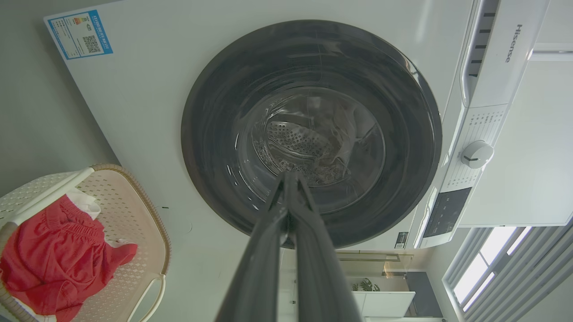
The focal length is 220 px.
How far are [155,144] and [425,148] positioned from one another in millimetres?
525

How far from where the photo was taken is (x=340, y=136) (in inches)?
17.31

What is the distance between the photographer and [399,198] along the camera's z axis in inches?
17.23

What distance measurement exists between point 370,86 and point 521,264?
2.635 metres

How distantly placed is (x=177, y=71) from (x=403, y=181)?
0.463 metres

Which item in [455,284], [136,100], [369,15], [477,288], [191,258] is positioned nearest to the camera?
[369,15]

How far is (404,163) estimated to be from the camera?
1.306 feet

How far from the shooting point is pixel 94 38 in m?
0.355

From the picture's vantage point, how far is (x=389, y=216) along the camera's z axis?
46.5 centimetres

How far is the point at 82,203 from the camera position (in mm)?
396

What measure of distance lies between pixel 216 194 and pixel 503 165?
2.243 feet

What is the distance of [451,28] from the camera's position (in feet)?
0.981

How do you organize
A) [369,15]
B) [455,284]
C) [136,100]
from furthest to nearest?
[455,284] > [136,100] > [369,15]

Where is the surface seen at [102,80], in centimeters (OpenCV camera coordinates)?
(-34.9, -17.4, 39.4)

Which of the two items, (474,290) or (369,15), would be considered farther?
(474,290)

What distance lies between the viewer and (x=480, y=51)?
32.4 cm

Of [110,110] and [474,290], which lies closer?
[110,110]

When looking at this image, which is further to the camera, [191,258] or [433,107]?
[191,258]

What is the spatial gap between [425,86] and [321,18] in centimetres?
18.7

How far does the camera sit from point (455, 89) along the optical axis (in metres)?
0.347

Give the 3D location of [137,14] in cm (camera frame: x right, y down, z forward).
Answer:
(-24.0, -25.5, 33.2)

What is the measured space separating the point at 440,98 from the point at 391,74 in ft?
0.345

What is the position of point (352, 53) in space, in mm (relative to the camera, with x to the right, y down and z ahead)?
(96, -173, 312)
